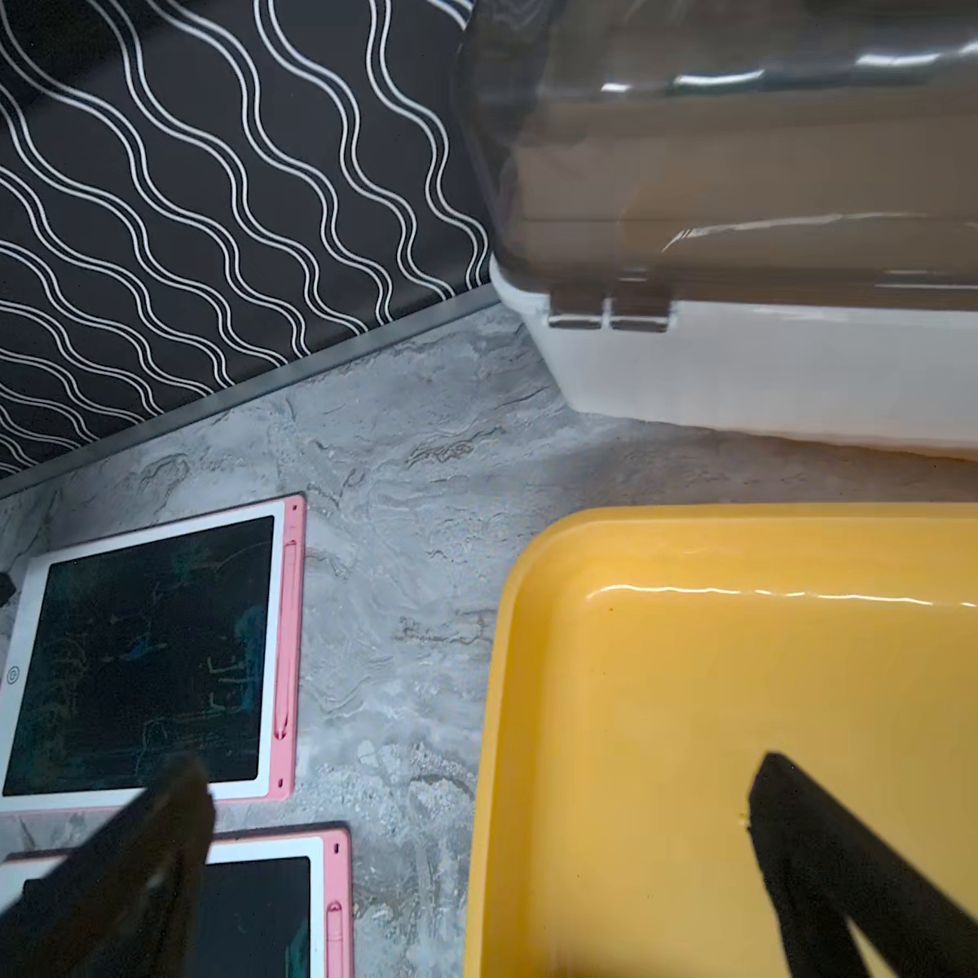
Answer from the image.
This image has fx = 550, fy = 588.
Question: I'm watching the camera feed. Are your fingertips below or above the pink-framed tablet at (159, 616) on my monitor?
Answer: The fingertips appear below the pink-framed tablet at (159, 616) in the photo.

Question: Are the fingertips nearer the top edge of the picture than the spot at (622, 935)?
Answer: Yes.

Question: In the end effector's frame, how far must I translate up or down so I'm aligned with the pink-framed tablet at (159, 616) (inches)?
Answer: Move 7.4 in down.

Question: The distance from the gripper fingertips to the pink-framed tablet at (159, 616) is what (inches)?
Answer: The pink-framed tablet at (159, 616) is 16.4 in away.

